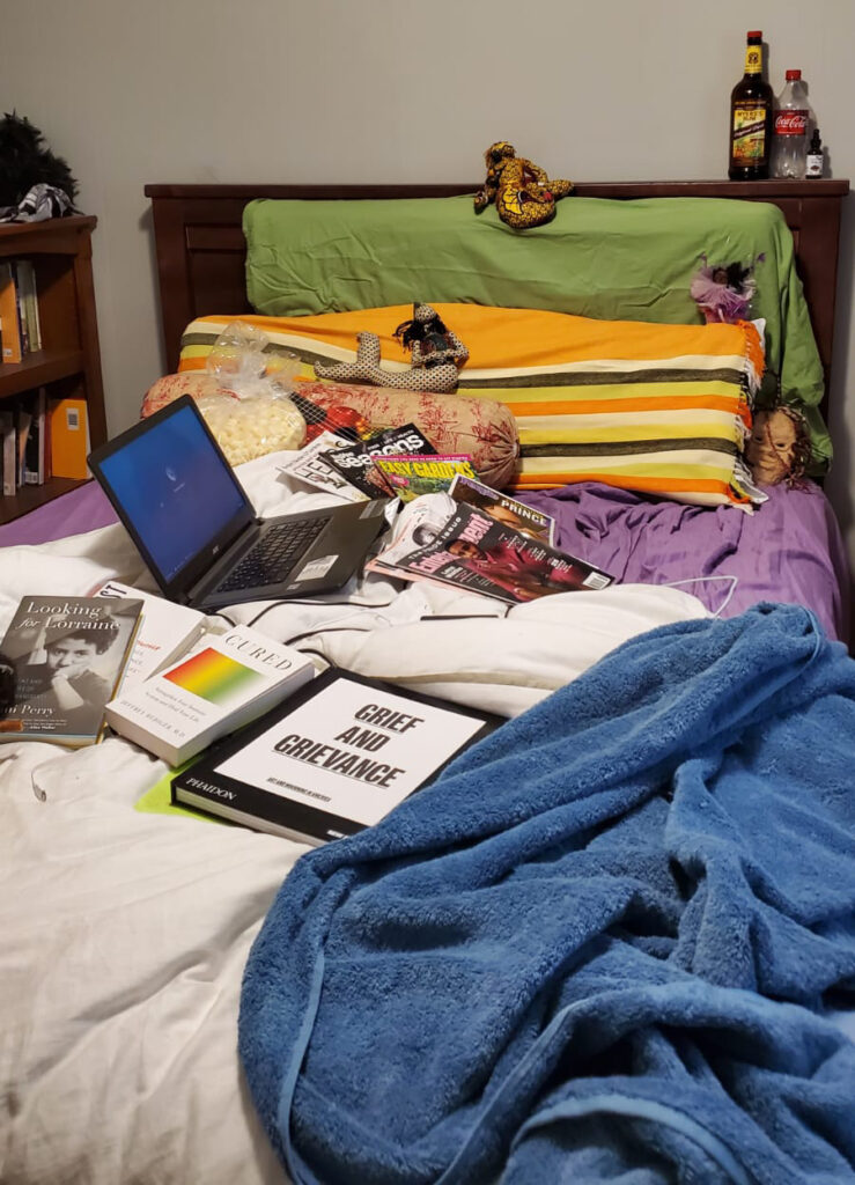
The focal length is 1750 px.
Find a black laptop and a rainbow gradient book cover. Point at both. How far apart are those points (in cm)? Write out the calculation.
Black laptop: pixel (221, 520), depth: about 243.2 cm
Rainbow gradient book cover: pixel (208, 692), depth: about 191.6 cm
Offset in the image plane: about 21.5 cm
Depth offset = 243.2 - 191.6 = 51.6 cm
Distance = sqrt(offset in the image plane^2 + depth offset^2) = sqrt(21.5^2 + 51.6^2) = 55.9 cm
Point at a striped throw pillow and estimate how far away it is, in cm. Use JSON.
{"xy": [576, 390], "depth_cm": 287.6}
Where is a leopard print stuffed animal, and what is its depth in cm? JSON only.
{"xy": [422, 348], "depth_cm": 295.1}
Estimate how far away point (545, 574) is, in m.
2.342
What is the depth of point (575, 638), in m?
1.950
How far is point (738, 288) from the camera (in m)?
2.891
